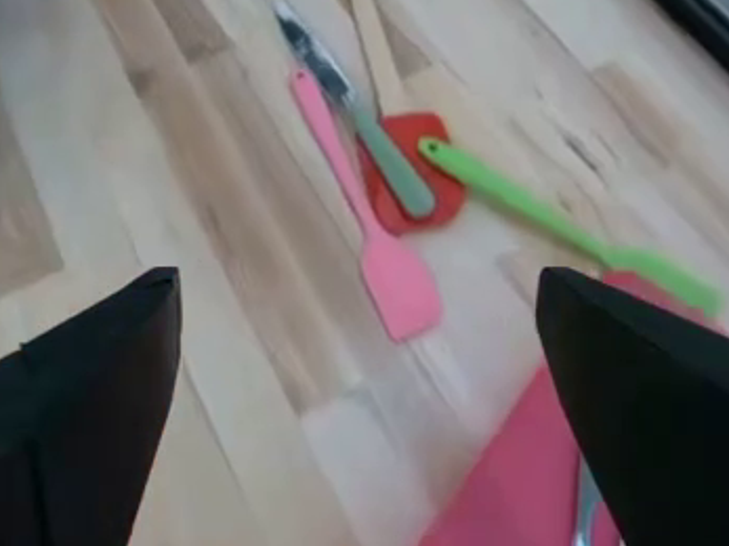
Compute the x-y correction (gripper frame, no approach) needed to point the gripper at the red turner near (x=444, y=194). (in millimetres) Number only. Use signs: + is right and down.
(+83, +112)
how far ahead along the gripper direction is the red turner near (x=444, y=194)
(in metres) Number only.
0.319
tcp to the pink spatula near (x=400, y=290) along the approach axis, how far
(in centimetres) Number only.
27.1
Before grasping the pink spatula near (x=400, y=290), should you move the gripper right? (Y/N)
Y
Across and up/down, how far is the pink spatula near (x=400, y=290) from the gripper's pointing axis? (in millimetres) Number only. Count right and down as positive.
(+50, +157)
